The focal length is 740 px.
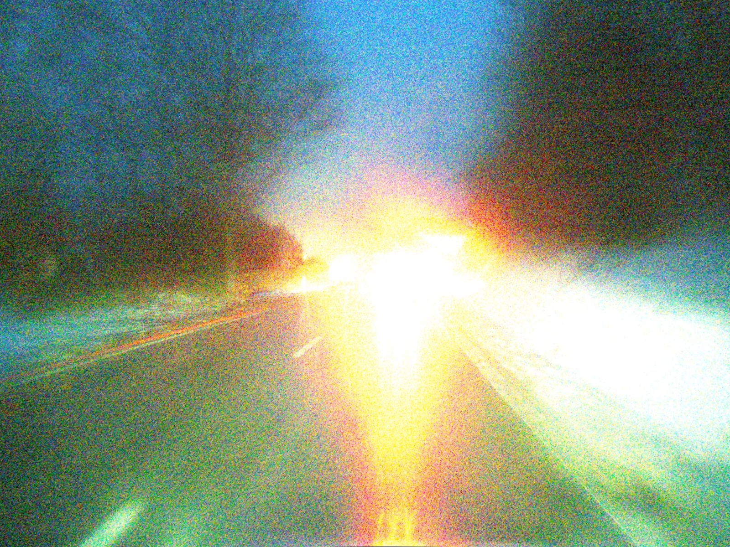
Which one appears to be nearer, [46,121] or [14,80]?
[14,80]

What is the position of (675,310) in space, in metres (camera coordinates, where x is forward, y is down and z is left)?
(11.88, 0.58, -5.06)

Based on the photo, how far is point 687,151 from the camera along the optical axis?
666 inches

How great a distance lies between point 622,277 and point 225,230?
19.0 m

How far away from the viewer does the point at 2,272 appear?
1636 centimetres

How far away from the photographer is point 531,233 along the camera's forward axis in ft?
115

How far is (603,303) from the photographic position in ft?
51.7

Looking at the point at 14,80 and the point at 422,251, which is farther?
the point at 422,251

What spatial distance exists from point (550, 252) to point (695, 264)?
15.9 metres

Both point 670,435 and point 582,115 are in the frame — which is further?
point 582,115

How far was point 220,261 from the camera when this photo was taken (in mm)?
32084

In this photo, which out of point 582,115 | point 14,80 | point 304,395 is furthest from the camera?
point 582,115

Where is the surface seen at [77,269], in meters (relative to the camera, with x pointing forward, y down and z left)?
(20.66, -0.11, 7.98)

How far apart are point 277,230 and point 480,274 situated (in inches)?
1222

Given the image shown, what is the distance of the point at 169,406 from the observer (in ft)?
26.5

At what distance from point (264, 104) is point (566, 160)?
39.0ft

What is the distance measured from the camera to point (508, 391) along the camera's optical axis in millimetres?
9458

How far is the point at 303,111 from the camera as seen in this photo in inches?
1120

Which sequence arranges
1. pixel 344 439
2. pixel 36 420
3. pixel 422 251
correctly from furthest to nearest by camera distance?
pixel 422 251 → pixel 36 420 → pixel 344 439

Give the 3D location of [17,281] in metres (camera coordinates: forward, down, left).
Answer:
(16.74, 0.17, 7.81)

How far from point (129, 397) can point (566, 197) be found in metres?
29.3

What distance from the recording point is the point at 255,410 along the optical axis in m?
8.07

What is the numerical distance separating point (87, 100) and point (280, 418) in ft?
45.1
